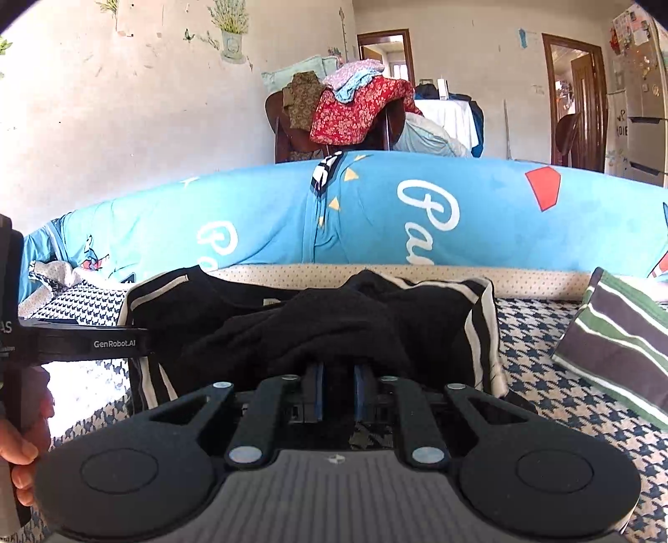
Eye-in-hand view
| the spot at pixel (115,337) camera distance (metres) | 0.15 |
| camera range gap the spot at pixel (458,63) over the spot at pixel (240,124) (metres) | 1.54 |
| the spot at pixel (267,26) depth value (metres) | 1.25 |
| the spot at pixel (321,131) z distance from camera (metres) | 1.24 |
